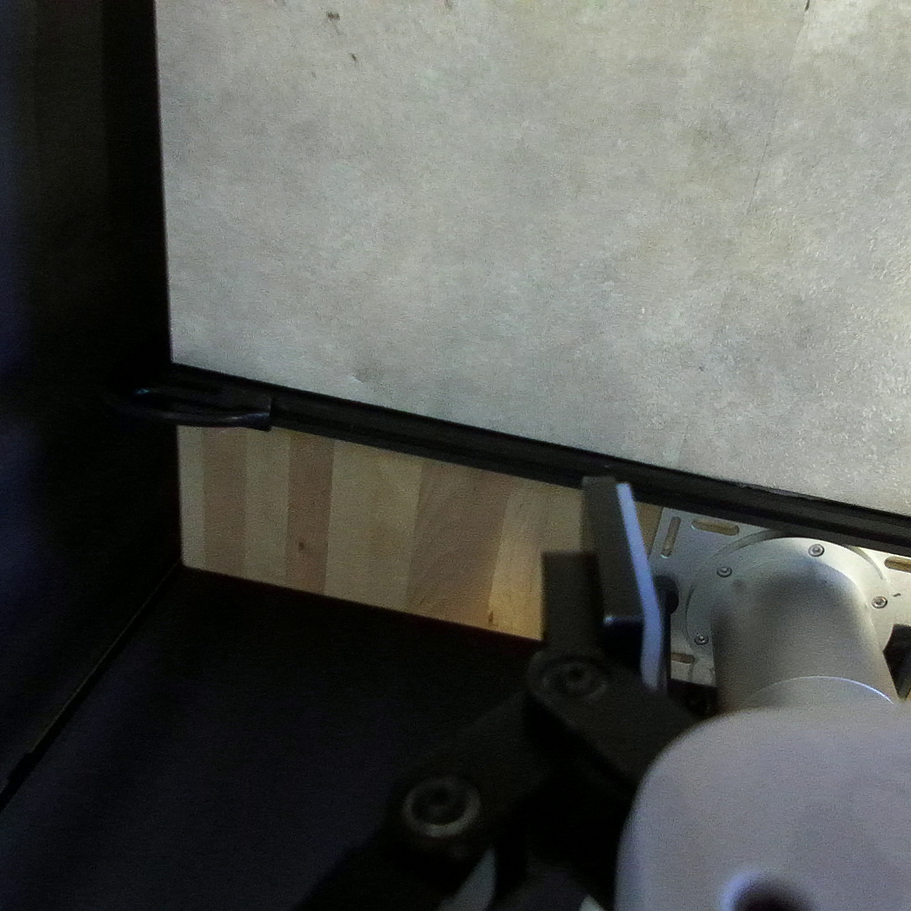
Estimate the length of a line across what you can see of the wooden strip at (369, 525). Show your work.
Physical size ~ 5.6 cm
Edges: (330, 518), (413, 533)
Size in pixels = sqrt((413 - 330)**2 + (533 - 518)**2) = 84 px
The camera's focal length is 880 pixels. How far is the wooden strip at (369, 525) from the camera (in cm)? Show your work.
Distance from the camera = focal length * physical size / size in pixels = 880 * 5.6 / 84 = 58.7 cm
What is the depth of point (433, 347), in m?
0.50
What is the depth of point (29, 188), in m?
0.56
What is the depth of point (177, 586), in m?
0.99
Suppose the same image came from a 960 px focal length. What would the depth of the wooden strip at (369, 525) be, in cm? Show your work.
Distance from the camera = focal length * physical size / size in pixels = 960 * 5.6 / 84 = 64.0 cm
